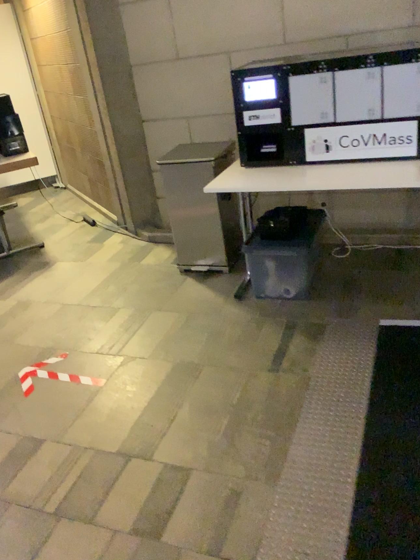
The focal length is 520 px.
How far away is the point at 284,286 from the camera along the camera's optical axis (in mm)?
2911

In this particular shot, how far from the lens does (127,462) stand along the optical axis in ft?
6.60

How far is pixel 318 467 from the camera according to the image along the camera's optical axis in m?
1.85

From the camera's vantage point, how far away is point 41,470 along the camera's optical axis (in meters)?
2.04

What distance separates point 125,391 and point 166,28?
99.2 inches

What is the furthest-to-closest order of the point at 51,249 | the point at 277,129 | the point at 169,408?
the point at 51,249, the point at 277,129, the point at 169,408

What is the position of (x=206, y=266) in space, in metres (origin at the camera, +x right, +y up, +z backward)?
(-0.03, 0.09, -3.43)

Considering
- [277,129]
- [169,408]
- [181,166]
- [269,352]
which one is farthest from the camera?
[181,166]

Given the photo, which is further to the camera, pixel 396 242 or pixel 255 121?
pixel 396 242

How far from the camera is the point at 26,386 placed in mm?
2547

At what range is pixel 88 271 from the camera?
3.70 meters

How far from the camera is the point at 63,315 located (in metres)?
3.15

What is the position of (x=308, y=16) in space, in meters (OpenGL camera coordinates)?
(0.61, 1.64, -3.19)

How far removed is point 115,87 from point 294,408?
278 centimetres

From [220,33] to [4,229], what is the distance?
2.56m

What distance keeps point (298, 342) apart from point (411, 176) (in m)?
0.96

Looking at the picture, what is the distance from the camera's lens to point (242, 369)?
2.45 metres

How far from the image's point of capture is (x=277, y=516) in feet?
5.59

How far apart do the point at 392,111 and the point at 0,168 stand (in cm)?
289

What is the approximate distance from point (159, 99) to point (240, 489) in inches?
114

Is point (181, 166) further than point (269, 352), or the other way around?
point (181, 166)

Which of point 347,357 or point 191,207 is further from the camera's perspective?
point 191,207

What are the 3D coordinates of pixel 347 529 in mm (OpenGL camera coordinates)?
(421, -760, -1614)
